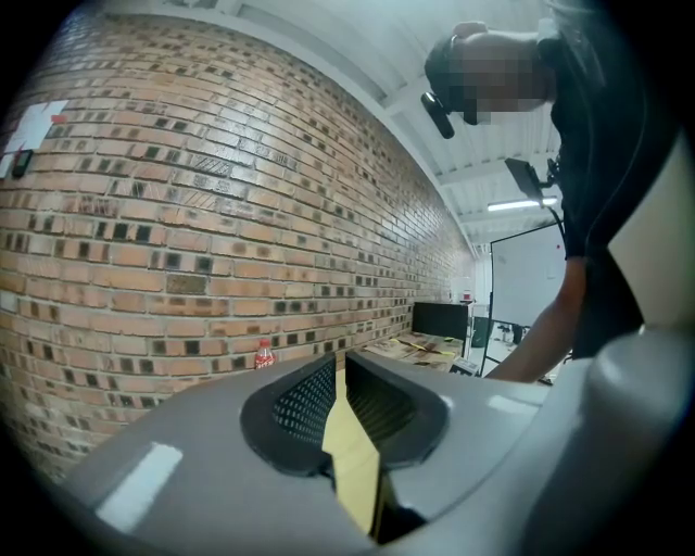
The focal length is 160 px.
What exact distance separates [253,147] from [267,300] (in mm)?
519

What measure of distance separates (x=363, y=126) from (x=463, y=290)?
172.3 cm

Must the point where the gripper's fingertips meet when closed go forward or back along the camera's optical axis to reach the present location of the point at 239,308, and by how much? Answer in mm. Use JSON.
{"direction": "forward", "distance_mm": 314}

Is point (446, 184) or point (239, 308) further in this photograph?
point (446, 184)

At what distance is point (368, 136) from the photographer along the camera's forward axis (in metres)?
0.85

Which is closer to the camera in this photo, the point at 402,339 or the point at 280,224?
the point at 280,224

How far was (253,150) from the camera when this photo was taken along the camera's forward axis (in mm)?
428

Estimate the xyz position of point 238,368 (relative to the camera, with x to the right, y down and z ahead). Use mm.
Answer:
(-322, 282, 406)

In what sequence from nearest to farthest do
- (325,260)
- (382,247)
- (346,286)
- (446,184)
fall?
(325,260), (346,286), (382,247), (446,184)

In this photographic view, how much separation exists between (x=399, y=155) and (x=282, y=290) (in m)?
1.36

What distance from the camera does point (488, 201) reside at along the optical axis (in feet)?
7.91

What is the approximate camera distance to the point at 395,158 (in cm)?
108.1

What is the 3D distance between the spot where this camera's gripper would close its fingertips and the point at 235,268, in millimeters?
451

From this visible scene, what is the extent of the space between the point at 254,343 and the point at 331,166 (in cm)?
76.5

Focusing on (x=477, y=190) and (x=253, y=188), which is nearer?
(x=253, y=188)

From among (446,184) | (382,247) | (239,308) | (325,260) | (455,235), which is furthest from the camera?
(455,235)

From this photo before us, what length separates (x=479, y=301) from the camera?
3.14m

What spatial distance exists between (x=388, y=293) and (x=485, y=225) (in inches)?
147.28

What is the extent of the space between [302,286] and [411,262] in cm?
88.6

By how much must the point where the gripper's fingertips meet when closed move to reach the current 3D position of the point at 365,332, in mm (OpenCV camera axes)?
(96, 237, 693)

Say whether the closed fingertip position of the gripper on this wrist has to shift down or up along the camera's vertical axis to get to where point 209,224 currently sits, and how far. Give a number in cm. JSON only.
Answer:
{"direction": "up", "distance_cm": 19.5}

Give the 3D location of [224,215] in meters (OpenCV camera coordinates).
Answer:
(-0.344, -0.172, 0.391)

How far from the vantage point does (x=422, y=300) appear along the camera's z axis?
4.369 feet

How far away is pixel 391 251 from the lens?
0.97 m

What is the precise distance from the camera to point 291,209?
53.7 centimetres

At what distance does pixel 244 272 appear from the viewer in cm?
43.7

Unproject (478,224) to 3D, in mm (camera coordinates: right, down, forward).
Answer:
(2938, -1138, 2939)
